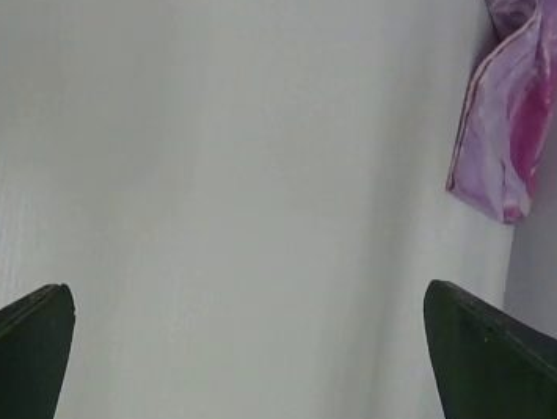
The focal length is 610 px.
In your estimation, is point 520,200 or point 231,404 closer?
point 231,404

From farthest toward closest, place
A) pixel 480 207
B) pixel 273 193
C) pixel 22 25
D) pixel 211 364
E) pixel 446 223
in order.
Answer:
pixel 480 207 → pixel 446 223 → pixel 273 193 → pixel 211 364 → pixel 22 25

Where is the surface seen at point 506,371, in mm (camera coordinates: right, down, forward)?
(38, 27, 103)

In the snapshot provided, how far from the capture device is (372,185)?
551 millimetres

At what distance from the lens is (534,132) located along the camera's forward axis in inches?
32.01

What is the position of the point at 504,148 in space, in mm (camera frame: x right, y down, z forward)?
(279, -76, 777)

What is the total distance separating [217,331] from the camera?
423 mm

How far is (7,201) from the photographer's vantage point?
0.298m

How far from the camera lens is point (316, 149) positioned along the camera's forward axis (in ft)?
1.588

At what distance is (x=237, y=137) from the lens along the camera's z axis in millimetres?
417

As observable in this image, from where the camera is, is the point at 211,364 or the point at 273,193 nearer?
the point at 211,364

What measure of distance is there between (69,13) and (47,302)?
0.228 meters

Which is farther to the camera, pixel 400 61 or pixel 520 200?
pixel 520 200

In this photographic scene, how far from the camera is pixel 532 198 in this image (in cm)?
87.4

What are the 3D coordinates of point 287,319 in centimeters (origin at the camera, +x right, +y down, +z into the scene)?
(0.7, 8.6, 48.2)

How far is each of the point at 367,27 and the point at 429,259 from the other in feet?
0.856

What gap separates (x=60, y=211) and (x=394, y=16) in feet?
1.186

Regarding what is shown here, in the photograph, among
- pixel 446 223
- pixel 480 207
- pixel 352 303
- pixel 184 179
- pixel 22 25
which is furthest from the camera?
pixel 480 207

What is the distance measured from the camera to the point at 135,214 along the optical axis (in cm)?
35.9

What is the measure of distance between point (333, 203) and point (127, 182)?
0.673 ft

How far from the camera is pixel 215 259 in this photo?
16.29 inches

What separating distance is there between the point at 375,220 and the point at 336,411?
0.579ft

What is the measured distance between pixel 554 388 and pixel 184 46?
32.6cm
